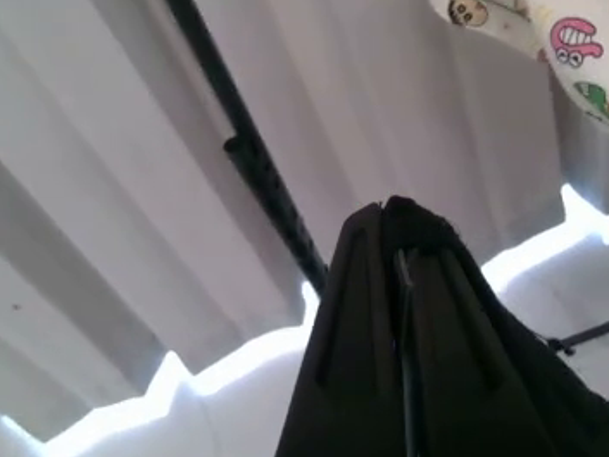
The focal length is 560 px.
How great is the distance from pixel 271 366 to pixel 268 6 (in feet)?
2.339

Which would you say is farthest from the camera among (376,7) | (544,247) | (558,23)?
(544,247)

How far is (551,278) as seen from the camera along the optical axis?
1098 mm

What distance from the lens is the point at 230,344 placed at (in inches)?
50.17

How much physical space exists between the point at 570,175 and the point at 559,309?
0.320 metres

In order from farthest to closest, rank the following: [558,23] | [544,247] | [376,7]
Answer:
1. [544,247]
2. [376,7]
3. [558,23]

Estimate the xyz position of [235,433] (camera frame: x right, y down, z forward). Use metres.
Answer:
(-0.136, 0.412, 1.128)

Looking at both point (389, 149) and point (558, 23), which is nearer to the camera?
point (558, 23)

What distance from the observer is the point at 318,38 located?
94.3cm

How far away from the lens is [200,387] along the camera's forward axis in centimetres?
122.6

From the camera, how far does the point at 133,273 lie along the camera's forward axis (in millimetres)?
1218

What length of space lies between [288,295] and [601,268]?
0.662 meters

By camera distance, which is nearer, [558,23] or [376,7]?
[558,23]

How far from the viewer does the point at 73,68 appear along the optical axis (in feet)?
2.968

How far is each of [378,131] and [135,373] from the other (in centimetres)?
78.1

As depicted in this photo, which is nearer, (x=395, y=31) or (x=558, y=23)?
(x=558, y=23)

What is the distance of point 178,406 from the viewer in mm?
1216

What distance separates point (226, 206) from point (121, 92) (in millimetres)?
295

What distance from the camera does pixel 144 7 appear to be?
0.874 m

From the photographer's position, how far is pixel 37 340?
128.1cm

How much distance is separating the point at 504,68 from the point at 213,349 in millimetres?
853

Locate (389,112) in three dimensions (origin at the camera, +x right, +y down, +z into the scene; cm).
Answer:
(16.1, -21.7, 104.9)

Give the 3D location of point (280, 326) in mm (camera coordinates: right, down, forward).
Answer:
(-51, 219, 1255)
